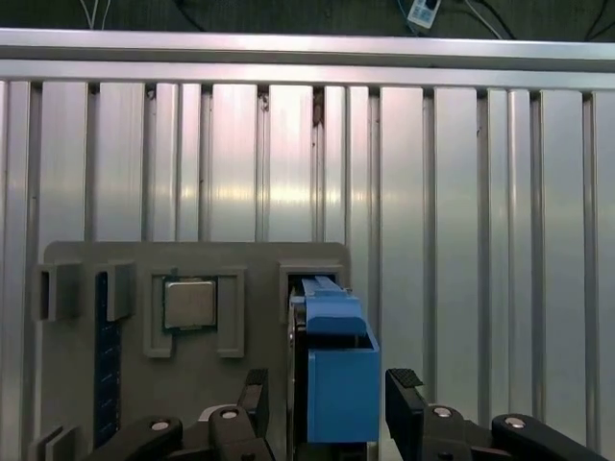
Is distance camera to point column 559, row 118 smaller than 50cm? Yes.
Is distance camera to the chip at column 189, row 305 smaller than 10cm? No.
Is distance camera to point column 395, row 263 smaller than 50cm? Yes.
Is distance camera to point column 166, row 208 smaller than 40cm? Yes.
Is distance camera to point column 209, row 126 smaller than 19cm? No.
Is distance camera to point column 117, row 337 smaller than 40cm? Yes.
